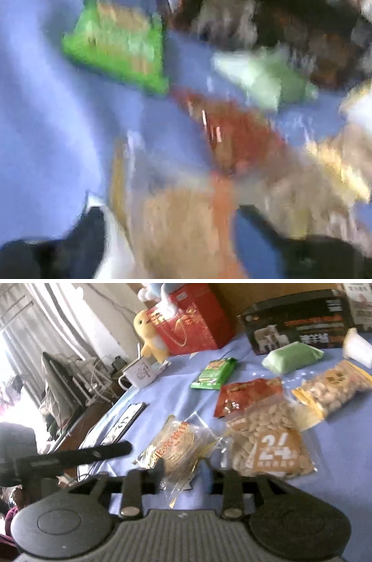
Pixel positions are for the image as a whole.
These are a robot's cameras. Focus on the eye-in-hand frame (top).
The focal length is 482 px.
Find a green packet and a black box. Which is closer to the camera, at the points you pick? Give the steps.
Green packet: pixel (118, 44), depth ≈ 31.1 cm
Black box: pixel (269, 18), depth ≈ 41.5 cm
Compare the depths: 31.1 < 41.5
Closer to the camera: green packet
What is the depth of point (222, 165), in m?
0.280
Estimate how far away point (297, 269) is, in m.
0.094
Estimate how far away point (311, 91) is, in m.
0.415
